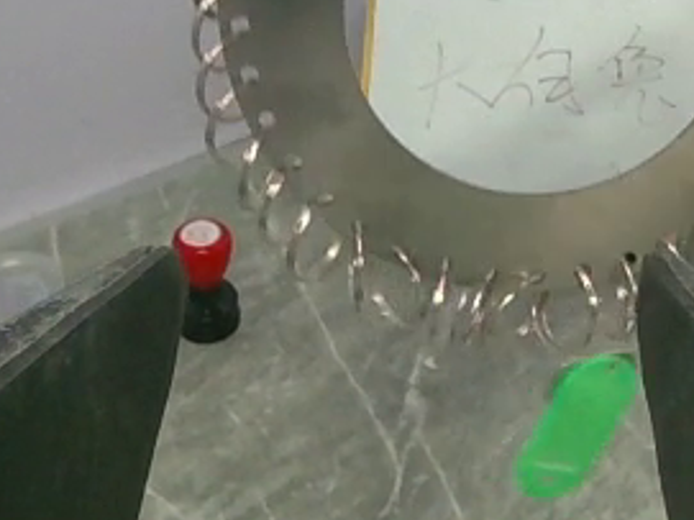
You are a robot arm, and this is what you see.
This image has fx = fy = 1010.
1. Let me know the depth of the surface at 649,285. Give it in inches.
5.6 in.
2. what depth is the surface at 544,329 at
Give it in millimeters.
244 mm.
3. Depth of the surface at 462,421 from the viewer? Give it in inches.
24.0 in.
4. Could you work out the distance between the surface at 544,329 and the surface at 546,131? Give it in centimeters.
49.2 cm.
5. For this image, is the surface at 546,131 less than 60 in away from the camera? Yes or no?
Yes.
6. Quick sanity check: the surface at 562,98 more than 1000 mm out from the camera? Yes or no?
No.
